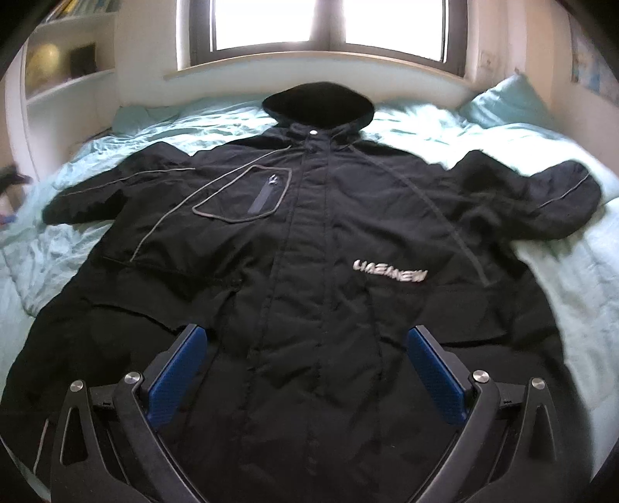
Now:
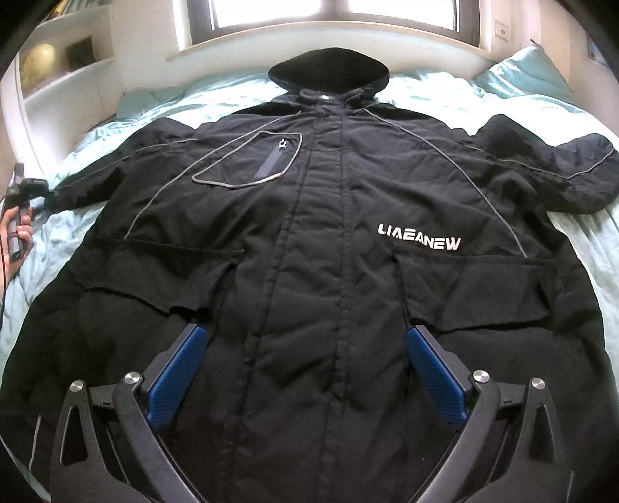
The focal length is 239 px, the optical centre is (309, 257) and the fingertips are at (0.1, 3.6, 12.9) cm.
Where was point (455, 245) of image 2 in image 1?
[422, 277]
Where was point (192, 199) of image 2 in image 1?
[194, 230]
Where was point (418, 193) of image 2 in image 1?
[390, 232]
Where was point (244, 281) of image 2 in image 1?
[243, 306]
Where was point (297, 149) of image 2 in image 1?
[286, 185]
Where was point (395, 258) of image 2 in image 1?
[367, 289]
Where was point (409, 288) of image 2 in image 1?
[379, 313]
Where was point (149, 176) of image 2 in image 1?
[151, 202]
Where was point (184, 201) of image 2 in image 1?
[187, 232]
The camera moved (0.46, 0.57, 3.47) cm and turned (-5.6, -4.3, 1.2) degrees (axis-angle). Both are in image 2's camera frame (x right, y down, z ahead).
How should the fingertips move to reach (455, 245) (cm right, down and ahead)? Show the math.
In image 1: (422, 277)
Lens distortion: too large to triangulate
Estimated depth ≈ 16.0 cm
Right of the camera ≈ 11.3 cm
Down from the camera ≈ -0.9 cm
From the fingertips = (right, down, depth) - fingertips = (11.3, -0.9, 16.0) - (0.1, 3.6, 12.9) = (11.2, -4.5, 3.1) cm
Between the fingers? no
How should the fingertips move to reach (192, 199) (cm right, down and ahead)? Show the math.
In image 1: (194, 230)
Lens distortion: large, but it mostly cancels out here
Corrected for the turn = (194, 230) rotated by (5.6, 4.3, -1.2) degrees = (213, 209)
Parallax in x = 213 - 192 = 21 px
Pixels from centre = 213 - 309 = -96 px
Depth = (focal length * move right - pixels from centre * move ahead) / parallax = (239 * 0.46 - (-96) * 3.47) / 21 = (109.94 - (-333.12)) / 21 = 443.06 / 21 = 21.1 cm
Right of the camera ≈ -11.6 cm
Down from the camera ≈ -5.8 cm
From the fingertips = (right, down, depth) - fingertips = (-11.6, -5.8, 21.1) - (0.1, 3.6, 12.9) = (-11.7, -9.4, 8.2) cm
Between the fingers? no
